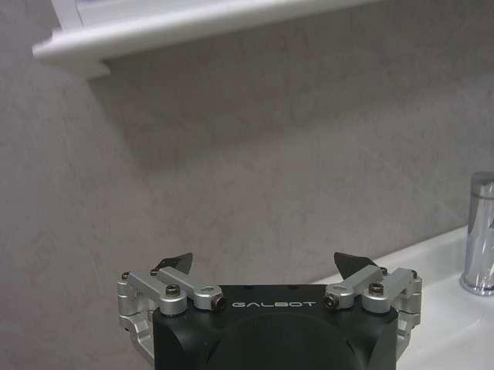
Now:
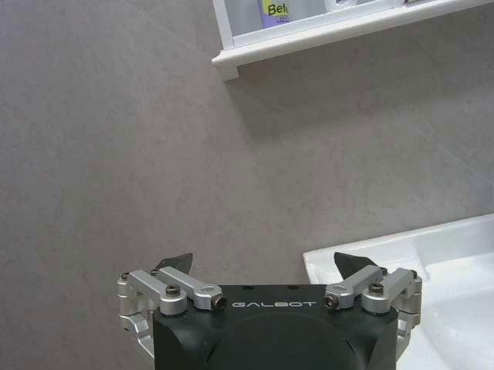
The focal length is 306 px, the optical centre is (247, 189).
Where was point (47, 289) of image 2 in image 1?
out of view
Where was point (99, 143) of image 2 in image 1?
out of view
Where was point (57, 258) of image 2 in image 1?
out of view
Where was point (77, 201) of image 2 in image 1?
out of view
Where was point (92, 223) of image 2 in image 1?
out of view
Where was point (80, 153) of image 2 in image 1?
out of view
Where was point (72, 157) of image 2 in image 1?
out of view
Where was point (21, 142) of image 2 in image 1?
out of view
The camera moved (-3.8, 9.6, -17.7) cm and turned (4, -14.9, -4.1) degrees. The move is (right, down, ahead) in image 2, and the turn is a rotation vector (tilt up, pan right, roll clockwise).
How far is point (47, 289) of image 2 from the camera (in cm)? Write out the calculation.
Match in image 1: out of view, so can't triangulate
Estimated depth ≈ 7.1 cm
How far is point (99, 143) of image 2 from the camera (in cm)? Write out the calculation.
Match in image 1: out of view, so can't triangulate
Estimated depth ≈ 6.8 cm
